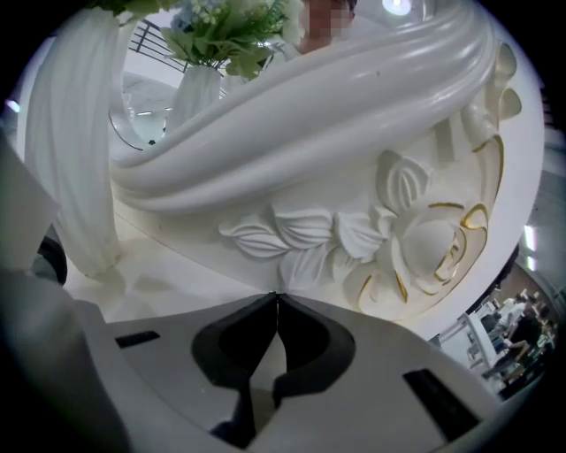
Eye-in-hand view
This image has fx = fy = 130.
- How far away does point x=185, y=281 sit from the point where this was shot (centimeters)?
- 10.0 centimeters
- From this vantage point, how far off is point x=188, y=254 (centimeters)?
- 11.2 centimeters
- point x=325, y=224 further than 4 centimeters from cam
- yes
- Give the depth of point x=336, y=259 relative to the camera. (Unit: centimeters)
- 8.0 centimeters
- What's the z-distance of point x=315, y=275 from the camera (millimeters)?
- 90 millimeters
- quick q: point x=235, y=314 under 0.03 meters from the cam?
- no
